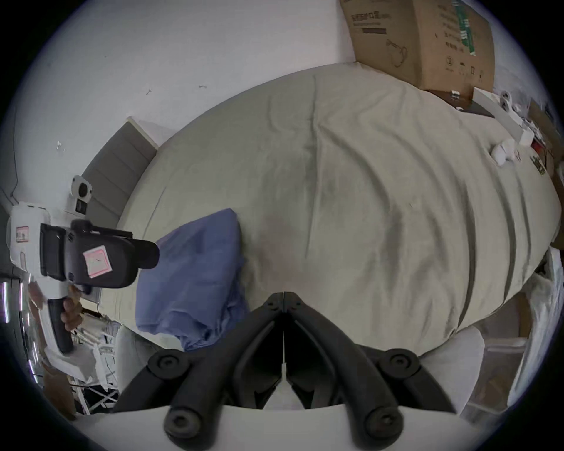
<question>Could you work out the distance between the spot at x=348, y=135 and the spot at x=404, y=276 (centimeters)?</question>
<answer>Around 25.5 centimetres.</answer>
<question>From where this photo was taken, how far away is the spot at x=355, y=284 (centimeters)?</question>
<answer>Somewhere near 16.0 centimetres.</answer>
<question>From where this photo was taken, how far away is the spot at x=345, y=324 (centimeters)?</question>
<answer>Approximately 14.4 centimetres.</answer>
